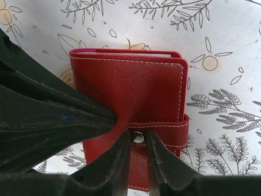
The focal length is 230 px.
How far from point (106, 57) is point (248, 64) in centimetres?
8.5

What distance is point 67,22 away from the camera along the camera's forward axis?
158 millimetres

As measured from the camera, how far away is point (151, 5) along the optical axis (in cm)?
13.6

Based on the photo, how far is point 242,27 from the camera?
0.124m

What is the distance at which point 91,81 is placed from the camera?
15.0 centimetres

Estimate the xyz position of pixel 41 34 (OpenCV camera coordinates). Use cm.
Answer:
(-6.4, -4.6, 16.8)

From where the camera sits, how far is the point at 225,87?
140 mm

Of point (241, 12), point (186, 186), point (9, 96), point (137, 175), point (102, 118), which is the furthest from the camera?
point (137, 175)

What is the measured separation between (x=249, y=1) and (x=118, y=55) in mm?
78

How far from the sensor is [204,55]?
13.6 cm

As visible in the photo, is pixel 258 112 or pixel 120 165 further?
pixel 258 112

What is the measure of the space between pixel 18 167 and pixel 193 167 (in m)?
0.120

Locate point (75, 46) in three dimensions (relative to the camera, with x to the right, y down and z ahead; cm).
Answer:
(-3.8, -3.6, 16.3)

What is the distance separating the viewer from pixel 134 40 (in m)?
0.147

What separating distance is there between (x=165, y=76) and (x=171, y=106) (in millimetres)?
19

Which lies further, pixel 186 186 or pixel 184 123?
pixel 184 123

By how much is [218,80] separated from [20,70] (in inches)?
4.33

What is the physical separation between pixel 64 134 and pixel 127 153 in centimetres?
4.0

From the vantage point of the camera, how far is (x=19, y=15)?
0.168 meters

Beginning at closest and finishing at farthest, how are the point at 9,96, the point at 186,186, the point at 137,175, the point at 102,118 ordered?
the point at 186,186
the point at 9,96
the point at 102,118
the point at 137,175

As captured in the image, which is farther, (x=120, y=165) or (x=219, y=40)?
(x=219, y=40)

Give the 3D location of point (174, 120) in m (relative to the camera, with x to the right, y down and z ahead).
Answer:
(0.028, 0.014, 0.142)

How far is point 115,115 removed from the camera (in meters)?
0.155
